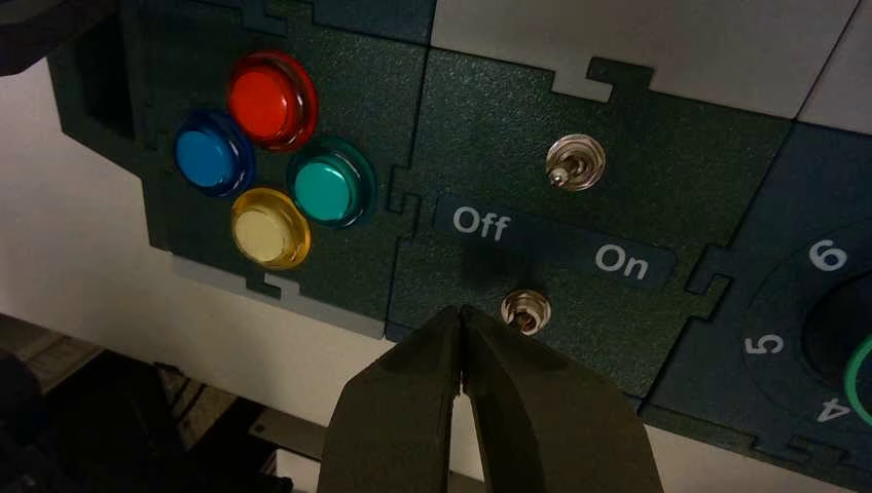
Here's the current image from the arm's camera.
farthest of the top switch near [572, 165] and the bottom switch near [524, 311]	the bottom switch
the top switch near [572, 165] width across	1.7 centimeters
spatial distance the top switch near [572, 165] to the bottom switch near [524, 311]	5.2 centimeters
